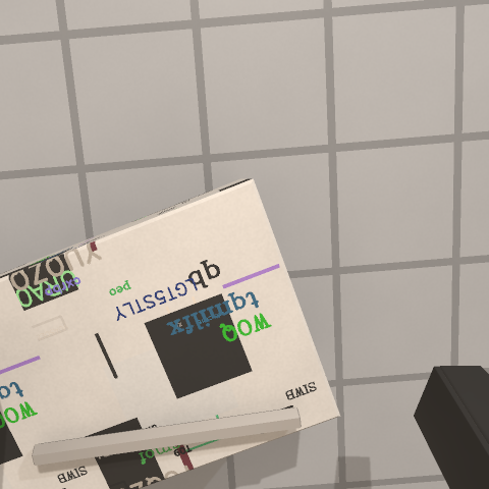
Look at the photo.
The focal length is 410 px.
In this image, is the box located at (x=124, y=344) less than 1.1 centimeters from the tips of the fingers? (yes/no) No
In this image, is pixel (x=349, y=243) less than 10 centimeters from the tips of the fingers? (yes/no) Yes
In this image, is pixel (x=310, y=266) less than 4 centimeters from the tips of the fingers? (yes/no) No
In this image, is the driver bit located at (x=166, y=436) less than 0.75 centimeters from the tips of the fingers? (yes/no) No
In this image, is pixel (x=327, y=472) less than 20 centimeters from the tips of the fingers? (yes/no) Yes
